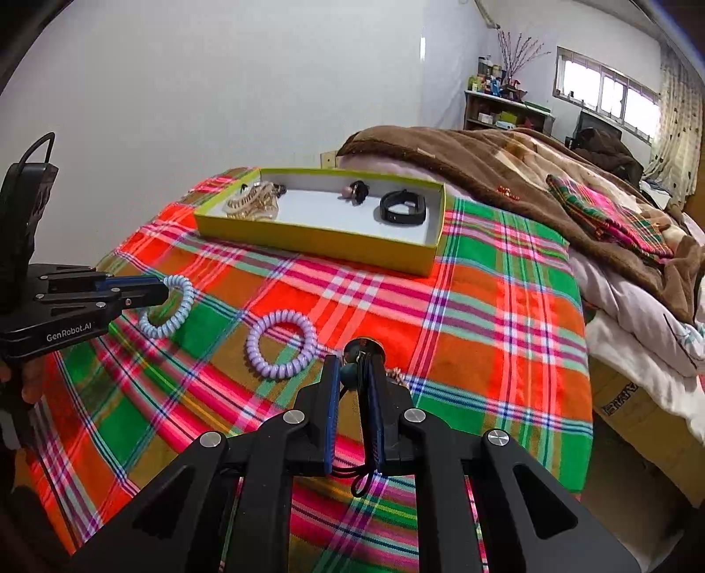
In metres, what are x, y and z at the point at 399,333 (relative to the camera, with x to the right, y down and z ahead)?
(0.035, 0.027, 0.191)

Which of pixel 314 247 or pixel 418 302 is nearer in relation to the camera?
pixel 418 302

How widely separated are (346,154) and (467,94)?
1952 millimetres

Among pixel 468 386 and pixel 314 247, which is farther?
pixel 314 247

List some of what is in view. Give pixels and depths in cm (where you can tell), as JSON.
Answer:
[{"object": "black-cord charm", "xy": [361, 352]}, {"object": "gold ornament", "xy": [398, 376]}, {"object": "yellow-green box", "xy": [317, 245], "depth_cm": 24.8}, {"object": "brown blanket", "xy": [484, 154], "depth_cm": 53.7}, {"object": "folded plaid cloth", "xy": [612, 216]}, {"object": "black band", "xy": [403, 206]}]

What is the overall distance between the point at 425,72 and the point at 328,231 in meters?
1.782

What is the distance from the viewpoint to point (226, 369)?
17.1 centimetres

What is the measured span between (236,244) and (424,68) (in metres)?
1.776

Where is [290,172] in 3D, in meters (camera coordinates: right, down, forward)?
(-0.089, -0.182, 0.365)

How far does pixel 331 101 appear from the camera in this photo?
3.358 ft

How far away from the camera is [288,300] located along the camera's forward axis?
21.5 centimetres

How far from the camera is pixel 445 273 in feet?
0.774

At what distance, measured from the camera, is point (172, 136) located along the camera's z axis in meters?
0.672

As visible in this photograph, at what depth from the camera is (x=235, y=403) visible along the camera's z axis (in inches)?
6.04

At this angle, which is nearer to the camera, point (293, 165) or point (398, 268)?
point (398, 268)

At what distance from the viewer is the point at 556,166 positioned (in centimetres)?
62.8

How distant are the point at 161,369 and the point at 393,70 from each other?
1660 millimetres

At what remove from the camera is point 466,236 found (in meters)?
0.278
